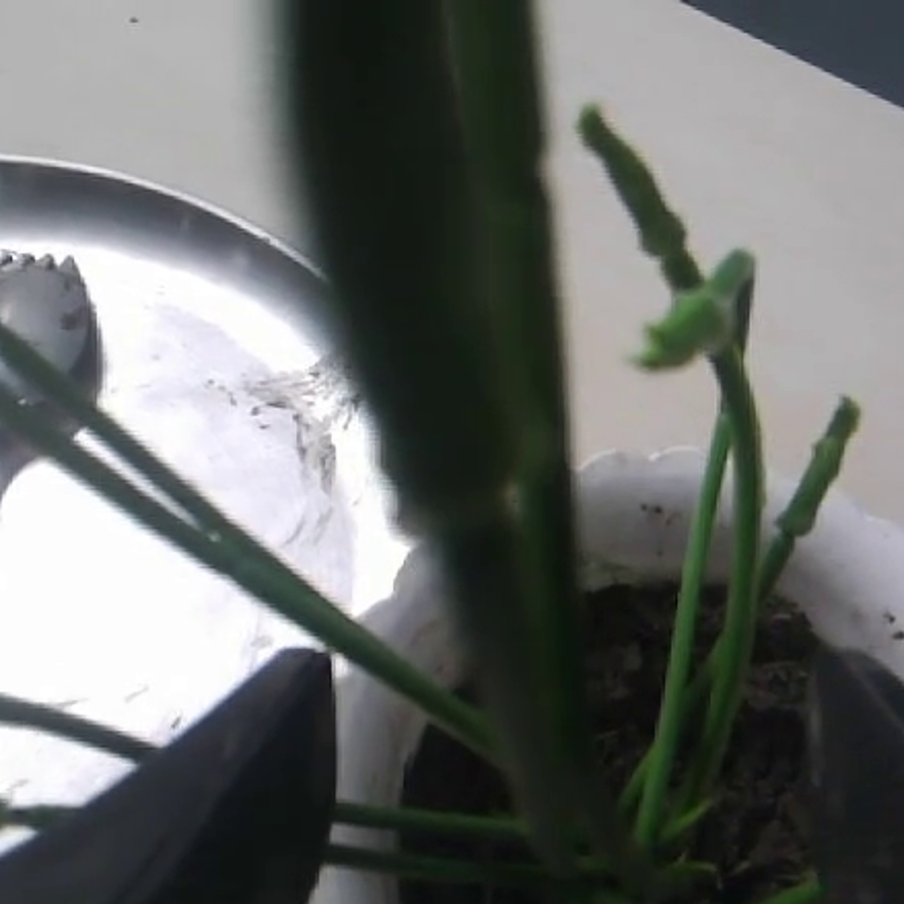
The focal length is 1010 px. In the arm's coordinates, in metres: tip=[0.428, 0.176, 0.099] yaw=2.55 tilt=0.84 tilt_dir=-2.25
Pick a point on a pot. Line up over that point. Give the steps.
Pot: pixel (859, 577)
Spot straight below the gripper: (526, 814)
Gap right in the picture ≈ 0.059 m
Gap up in the picture ≈ 0.040 m
Picture right, in the arm's axes = (cos(yaw), sin(yaw)) = (cos(2.55), sin(2.55)) = (-0.830, 0.558)
Picture up, in the arm's axes = (-sin(yaw), cos(yaw)) = (-0.558, -0.830)
Move = gap right × picture right + gap up × picture up = 0.059 × (-0.830, 0.558) + 0.040 × (-0.558, -0.830) = (-0.071, 0.000) m
New position = tip + move = (0.428, 0.176) + (-0.071, 0.000) = (0.357, 0.176) m
Distance to move = √((-0.071)² + 0.000²) = 0.071 m
Lined up before the move (within 0.02 m)? 0.071 ≥ 0.02, so no
